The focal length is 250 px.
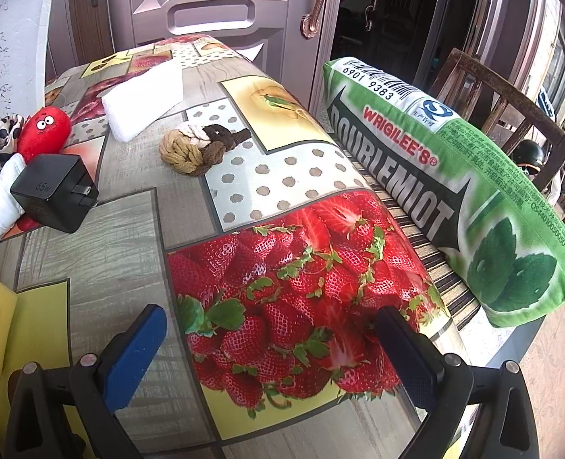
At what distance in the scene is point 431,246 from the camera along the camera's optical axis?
0.371 m

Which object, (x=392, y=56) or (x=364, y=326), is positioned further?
(x=392, y=56)

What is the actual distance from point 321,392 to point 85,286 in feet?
0.448

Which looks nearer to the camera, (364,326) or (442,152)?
(364,326)

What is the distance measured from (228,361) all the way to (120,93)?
0.216 m

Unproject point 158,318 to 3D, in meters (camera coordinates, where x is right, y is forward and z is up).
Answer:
(-0.055, 0.095, -0.039)

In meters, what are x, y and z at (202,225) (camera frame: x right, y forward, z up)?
(-0.047, 0.141, 0.002)

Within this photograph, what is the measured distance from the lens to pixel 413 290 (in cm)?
12.0

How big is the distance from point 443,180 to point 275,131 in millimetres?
283

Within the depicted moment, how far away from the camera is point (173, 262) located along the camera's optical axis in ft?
0.409

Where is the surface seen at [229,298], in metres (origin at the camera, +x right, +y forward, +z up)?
(-0.025, 0.116, -0.033)

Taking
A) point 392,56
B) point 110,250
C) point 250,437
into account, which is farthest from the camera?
point 392,56

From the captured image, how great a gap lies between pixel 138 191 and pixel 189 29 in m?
0.796

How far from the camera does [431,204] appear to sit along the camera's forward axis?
0.352 m

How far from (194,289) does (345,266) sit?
0.260 ft

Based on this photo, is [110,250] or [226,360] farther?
[110,250]

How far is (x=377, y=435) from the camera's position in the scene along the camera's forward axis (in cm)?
7.7

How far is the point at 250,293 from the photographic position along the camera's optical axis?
0.118 meters

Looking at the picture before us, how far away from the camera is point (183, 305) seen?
11.1cm

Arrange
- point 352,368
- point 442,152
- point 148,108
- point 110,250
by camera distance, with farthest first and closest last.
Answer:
point 442,152 > point 148,108 > point 110,250 > point 352,368

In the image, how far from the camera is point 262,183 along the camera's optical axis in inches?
6.39

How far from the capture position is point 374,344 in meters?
0.104

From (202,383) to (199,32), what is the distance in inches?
36.44
